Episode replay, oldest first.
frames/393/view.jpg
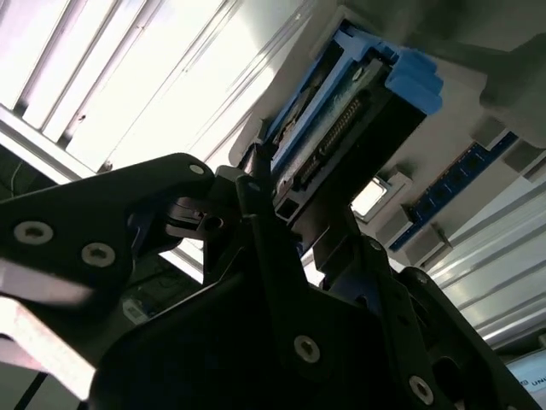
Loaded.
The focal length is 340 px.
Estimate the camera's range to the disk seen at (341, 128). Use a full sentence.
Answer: From the viewpoint of this photo, the disk seen at (341, 128) is 12.0cm away.
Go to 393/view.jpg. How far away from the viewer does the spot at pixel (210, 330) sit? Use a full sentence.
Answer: Seen from the camera, the spot at pixel (210, 330) lies at a depth of 6.6cm.
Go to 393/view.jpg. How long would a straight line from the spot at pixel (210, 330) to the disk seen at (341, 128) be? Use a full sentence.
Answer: Going straight from the spot at pixel (210, 330) to the disk seen at (341, 128) covers 8.3cm.
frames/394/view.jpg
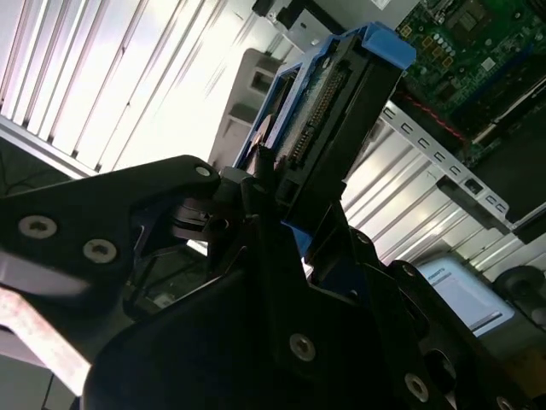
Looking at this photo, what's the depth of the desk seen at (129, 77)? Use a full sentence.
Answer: The depth of the desk seen at (129, 77) is 46.8cm.
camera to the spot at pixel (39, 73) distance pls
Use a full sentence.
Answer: The z-distance from the camera to the spot at pixel (39, 73) is 47.3cm.
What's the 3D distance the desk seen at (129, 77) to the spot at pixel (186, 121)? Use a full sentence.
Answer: In the real scene, the desk seen at (129, 77) and the spot at pixel (186, 121) are separated by 9.6cm, point to point.
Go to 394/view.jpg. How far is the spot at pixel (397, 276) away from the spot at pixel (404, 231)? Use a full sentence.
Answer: The distance separating the spot at pixel (397, 276) and the spot at pixel (404, 231) is roughly 48.8cm.
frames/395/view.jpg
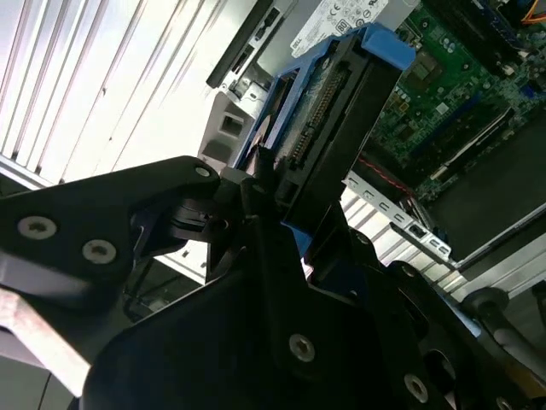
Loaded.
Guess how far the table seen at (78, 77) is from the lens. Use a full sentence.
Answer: The distance between the camera and the table seen at (78, 77) comes out to 47.3cm.
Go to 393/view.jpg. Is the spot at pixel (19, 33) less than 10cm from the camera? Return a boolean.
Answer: false
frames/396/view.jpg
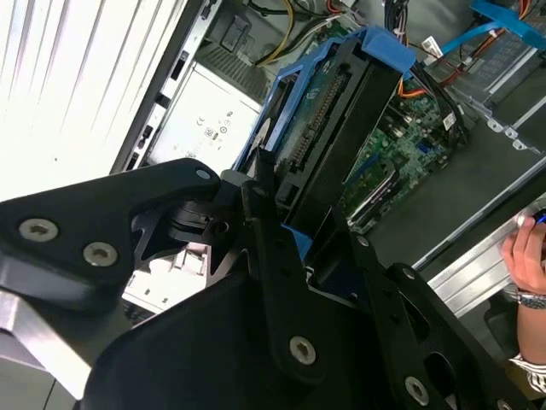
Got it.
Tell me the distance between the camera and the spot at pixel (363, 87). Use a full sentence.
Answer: The range from the camera to the spot at pixel (363, 87) is 12.0cm.
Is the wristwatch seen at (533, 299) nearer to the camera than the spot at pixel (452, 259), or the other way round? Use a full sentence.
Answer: Checking the spot at pixel (452, 259) against the wristwatch seen at (533, 299), the one with less depth is the spot at pixel (452, 259).
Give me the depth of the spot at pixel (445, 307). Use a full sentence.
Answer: The z-distance from the camera to the spot at pixel (445, 307) is 10.9cm.
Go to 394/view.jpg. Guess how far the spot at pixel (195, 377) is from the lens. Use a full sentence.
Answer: The image puts the spot at pixel (195, 377) at a depth of 5.8cm.
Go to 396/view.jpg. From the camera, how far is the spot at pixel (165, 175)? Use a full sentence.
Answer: The depth of the spot at pixel (165, 175) is 10.0cm.
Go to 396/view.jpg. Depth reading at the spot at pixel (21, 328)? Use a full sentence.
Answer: The spot at pixel (21, 328) appears at a camera distance of 6.5cm.
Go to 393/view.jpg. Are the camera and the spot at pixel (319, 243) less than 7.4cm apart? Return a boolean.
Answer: false
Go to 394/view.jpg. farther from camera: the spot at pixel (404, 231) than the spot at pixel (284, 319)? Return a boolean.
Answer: true
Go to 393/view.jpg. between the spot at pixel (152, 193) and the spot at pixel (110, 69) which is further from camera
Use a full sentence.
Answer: Depth comparison of the spot at pixel (152, 193) and the spot at pixel (110, 69): the farther is the spot at pixel (110, 69).
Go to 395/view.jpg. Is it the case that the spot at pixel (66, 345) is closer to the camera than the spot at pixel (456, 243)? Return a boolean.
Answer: true
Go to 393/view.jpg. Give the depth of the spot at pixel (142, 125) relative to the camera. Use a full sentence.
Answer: The depth of the spot at pixel (142, 125) is 28.1cm.
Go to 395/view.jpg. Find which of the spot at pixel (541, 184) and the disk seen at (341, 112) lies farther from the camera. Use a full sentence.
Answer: Of the spot at pixel (541, 184) and the disk seen at (341, 112), the one sitting further away is the spot at pixel (541, 184).
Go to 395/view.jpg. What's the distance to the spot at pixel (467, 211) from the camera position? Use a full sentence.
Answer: Relative to the camera, the spot at pixel (467, 211) sits at a depth of 43.1cm.
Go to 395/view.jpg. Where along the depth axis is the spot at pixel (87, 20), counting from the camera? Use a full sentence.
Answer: From the lens, the spot at pixel (87, 20) is about 43.4cm away.
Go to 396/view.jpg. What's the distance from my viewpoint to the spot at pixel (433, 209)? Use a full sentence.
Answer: Measured from the camera, the spot at pixel (433, 209) is 42.2cm away.
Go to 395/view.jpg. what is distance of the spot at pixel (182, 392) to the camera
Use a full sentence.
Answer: Looking through the camera, the spot at pixel (182, 392) is about 5.5cm away.
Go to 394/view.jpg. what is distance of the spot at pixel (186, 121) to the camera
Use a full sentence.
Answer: The distance between the lens and the spot at pixel (186, 121) is 49.5cm.
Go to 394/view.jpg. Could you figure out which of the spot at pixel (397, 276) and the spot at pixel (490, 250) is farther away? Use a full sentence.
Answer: Between the spot at pixel (397, 276) and the spot at pixel (490, 250), the object deeper in the scene is the spot at pixel (490, 250).
